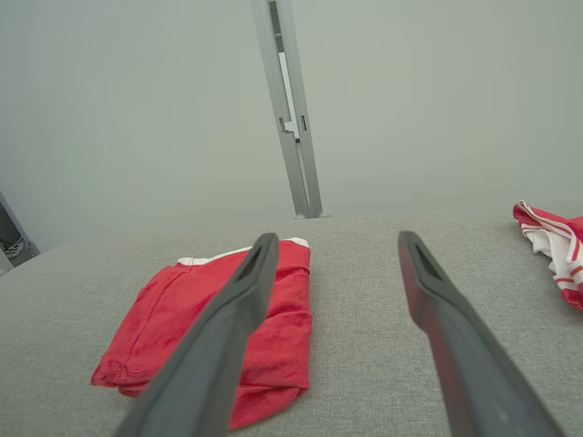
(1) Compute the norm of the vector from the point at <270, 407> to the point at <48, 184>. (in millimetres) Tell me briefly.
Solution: They're about 1103 mm apart.
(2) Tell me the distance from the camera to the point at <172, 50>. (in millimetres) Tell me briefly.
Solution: Its depth is about 730 mm.
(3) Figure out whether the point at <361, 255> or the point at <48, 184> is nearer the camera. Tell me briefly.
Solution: It looks like the point at <361, 255> is nearer.
